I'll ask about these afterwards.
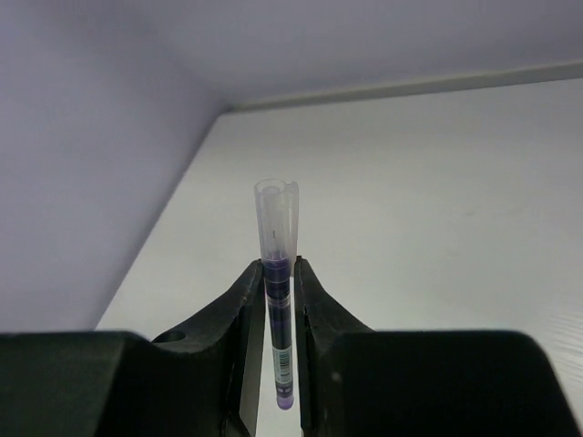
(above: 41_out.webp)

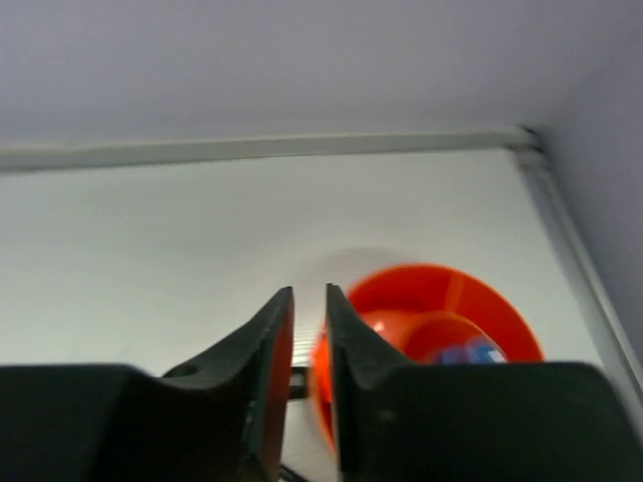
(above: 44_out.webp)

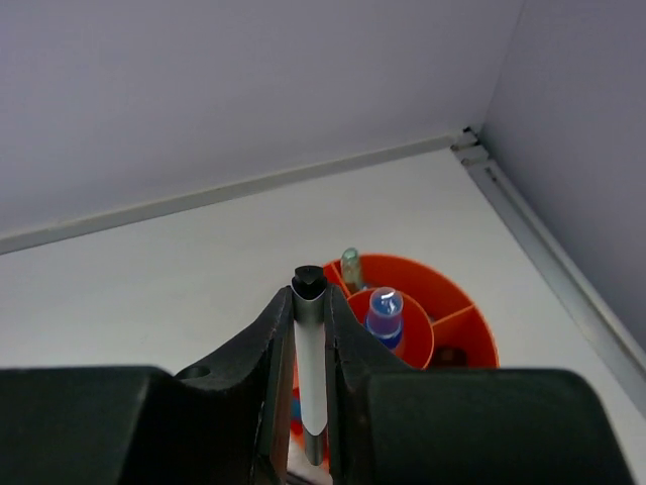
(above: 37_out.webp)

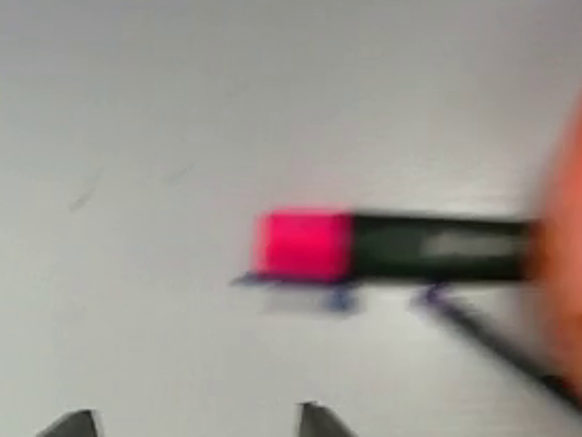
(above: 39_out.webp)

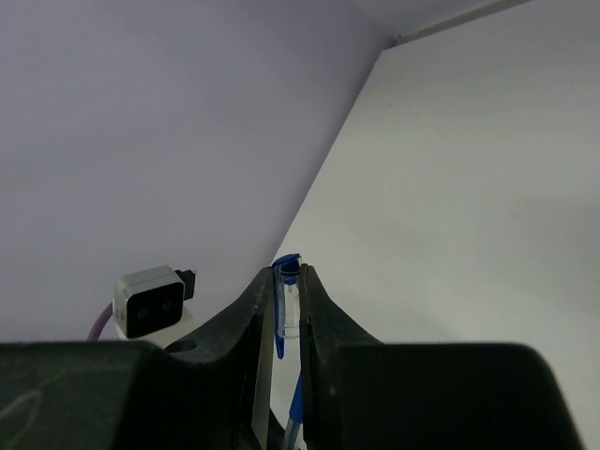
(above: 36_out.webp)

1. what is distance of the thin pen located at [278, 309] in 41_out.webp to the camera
143 millimeters
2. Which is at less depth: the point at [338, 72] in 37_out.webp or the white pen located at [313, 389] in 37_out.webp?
The white pen located at [313, 389] in 37_out.webp
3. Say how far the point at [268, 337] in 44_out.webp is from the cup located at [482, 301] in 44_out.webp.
216 millimeters
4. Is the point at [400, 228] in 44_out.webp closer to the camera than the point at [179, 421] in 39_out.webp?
No
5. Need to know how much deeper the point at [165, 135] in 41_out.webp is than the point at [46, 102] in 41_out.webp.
161 millimeters
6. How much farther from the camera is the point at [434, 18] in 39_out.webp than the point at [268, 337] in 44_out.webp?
266 millimeters
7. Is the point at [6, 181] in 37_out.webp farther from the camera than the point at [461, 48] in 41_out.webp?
No
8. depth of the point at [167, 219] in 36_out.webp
668 millimeters
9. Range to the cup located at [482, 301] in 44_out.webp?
271 millimeters
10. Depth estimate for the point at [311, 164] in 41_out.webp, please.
603 millimeters
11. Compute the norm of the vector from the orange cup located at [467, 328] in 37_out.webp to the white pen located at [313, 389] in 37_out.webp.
144 millimeters
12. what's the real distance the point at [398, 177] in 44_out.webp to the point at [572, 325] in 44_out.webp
216 millimeters
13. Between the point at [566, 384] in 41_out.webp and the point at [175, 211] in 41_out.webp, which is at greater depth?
The point at [175, 211] in 41_out.webp
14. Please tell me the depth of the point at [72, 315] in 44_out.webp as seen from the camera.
316 millimeters
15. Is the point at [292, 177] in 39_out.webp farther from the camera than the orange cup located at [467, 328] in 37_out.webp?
Yes
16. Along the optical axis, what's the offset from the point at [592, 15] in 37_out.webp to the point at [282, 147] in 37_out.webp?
131 millimeters
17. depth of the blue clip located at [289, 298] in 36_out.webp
150 millimeters
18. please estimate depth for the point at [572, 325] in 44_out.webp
360 millimeters
